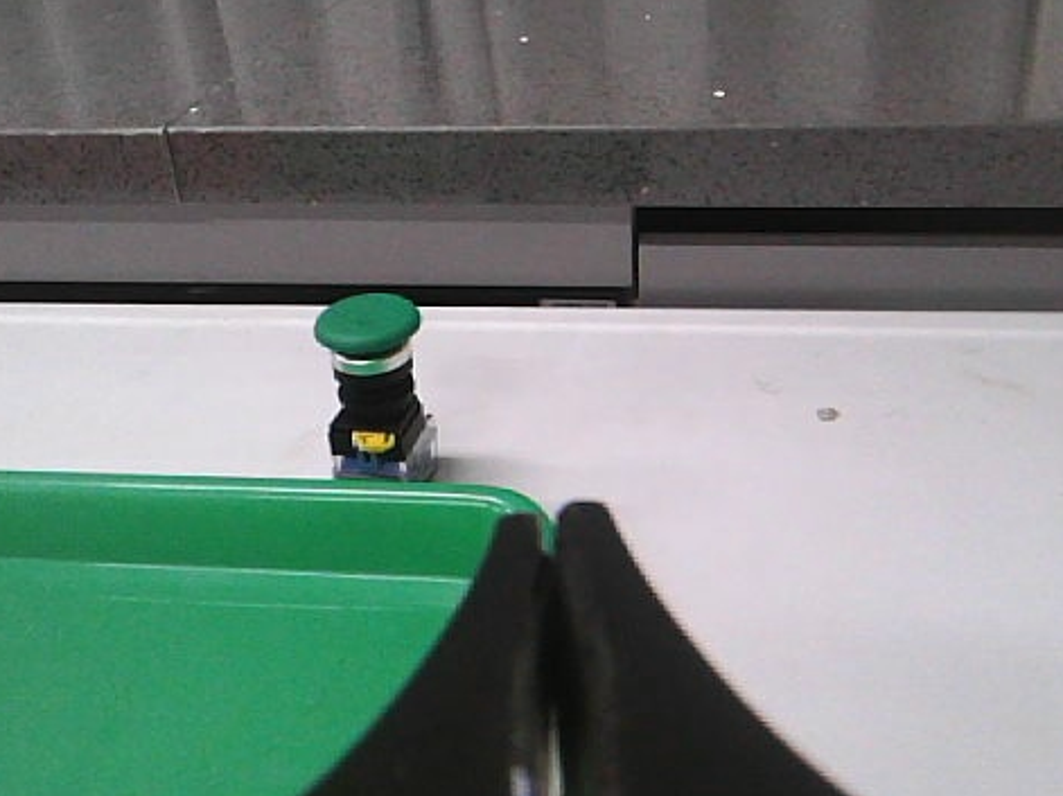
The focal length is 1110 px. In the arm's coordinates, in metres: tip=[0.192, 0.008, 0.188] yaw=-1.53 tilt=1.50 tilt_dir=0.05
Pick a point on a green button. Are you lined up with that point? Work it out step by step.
Green button: pixel (375, 388)
Where the gripper would land if it went straight down: below the picture
Error right in the picture ≈ -0.071 m
Error up in the picture ≈ 0.253 m
Picture right, in the arm's axes = (cos(yaw), sin(yaw)) = (cos(-1.53), sin(-1.53)) = (0.041, -0.999)
Picture up, in the arm's axes = (-sin(yaw), cos(yaw)) = (0.999, 0.041)
Move = error right × picture right + error up × picture up = -0.071 × (0.041, -0.999) + 0.253 × (0.999, 0.041) = (0.250, 0.081) m
New position = tip + move = (0.192, 0.008) + (0.250, 0.081) = (0.442, 0.089) m
Length of the move = √(0.250² + 0.081²) = 0.263 m
Lined up (within 0.02 m)? 0.263 ≥ 0.02, so no
